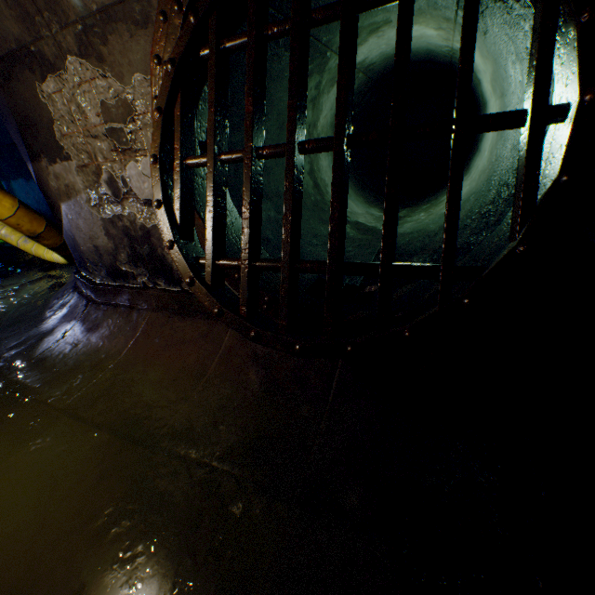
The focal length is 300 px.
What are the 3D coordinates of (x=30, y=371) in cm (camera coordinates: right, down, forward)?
(-313, 86, 348)

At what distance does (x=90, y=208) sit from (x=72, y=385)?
2.06 meters

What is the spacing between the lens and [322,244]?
3.96 m

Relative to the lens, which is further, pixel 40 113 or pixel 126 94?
pixel 40 113

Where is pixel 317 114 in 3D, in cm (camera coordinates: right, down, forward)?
(32, -295, 480)

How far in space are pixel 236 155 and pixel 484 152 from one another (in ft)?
13.7

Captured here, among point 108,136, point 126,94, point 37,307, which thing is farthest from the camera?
point 37,307

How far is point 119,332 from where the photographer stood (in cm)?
371

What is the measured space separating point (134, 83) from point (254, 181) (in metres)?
1.71

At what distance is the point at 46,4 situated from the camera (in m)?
2.44

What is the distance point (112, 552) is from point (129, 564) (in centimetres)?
16

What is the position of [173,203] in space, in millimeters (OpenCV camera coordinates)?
(-935, -711, 2240)

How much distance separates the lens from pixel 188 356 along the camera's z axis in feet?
10.4

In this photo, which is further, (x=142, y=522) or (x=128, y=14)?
(x=128, y=14)

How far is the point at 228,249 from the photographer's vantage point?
2.77m

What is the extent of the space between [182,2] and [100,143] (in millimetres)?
1761

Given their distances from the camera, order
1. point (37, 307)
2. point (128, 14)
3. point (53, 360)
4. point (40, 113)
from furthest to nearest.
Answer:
point (37, 307)
point (53, 360)
point (40, 113)
point (128, 14)

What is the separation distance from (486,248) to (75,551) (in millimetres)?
3387

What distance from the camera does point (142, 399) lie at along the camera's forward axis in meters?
2.83

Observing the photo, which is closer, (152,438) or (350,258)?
(152,438)

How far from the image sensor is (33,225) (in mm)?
4594

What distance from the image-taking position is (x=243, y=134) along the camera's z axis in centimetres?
318

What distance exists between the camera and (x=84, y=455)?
2510mm
